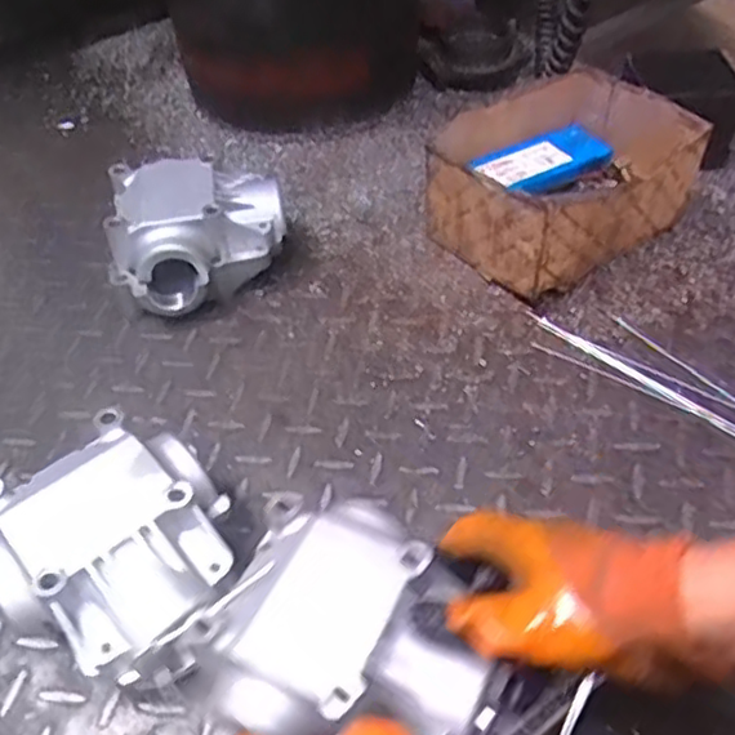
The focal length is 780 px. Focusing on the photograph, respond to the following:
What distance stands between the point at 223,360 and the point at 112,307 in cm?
12.6

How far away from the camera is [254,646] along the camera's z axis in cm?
38.6

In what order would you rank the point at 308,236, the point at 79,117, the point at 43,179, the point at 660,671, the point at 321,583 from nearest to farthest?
the point at 660,671
the point at 321,583
the point at 308,236
the point at 43,179
the point at 79,117

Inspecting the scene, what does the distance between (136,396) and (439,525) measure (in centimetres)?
26.3

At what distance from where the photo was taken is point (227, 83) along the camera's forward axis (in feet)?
2.715

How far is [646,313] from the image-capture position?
645mm

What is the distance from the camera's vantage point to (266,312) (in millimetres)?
679

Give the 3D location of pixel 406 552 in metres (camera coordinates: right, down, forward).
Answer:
(0.021, 0.100, 0.420)

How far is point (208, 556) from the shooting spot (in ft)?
1.474

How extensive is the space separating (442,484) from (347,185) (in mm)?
372

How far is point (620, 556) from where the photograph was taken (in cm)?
35.8

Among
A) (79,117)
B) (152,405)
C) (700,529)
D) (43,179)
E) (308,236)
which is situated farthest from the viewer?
(79,117)

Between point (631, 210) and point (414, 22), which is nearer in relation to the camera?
point (631, 210)

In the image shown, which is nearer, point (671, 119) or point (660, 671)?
point (660, 671)

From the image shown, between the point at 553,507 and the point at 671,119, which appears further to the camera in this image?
the point at 671,119

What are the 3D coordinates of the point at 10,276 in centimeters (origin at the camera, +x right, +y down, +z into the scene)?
(-33.4, -8.5, 73.1)

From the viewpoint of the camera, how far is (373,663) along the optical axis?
1.253ft

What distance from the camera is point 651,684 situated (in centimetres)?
34.9

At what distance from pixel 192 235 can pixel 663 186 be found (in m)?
0.388

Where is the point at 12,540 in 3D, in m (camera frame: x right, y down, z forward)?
(-0.199, 0.097, 0.436)

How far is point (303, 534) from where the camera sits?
0.433 meters

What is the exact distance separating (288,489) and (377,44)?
1.664 feet

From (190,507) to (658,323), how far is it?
407 mm
